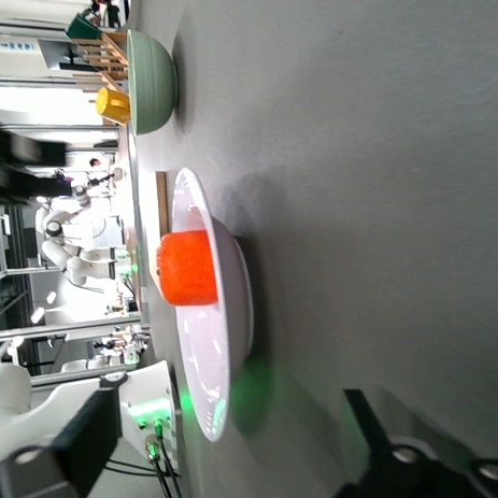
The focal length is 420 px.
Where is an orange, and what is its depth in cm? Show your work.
Position in the image: (187, 269)
Edges: (182, 232), (190, 304)
Size in pixels = √((190 - 182)² + (304 - 232)²) = 72 px
Actual size ≈ 5.8 cm
Distance from the camera = focal length · actual size / size in pixels = 420 · 5.8 / 72 = 33.8 cm
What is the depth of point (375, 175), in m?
0.151
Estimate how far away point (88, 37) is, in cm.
108.6
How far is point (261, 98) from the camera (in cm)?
25.4
